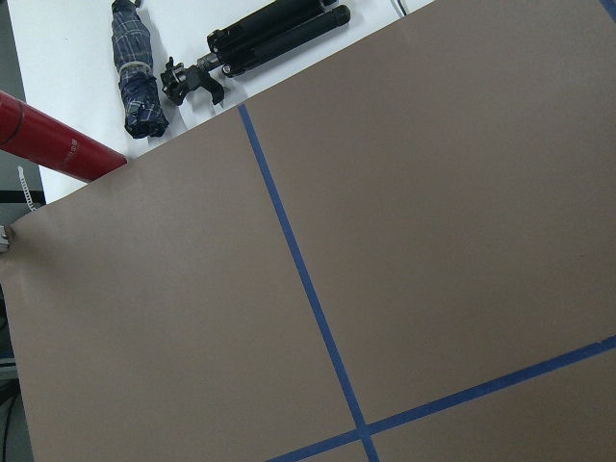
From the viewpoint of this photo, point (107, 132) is 732 millimeters away.
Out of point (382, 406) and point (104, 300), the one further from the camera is point (104, 300).
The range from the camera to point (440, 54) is 498 millimeters.
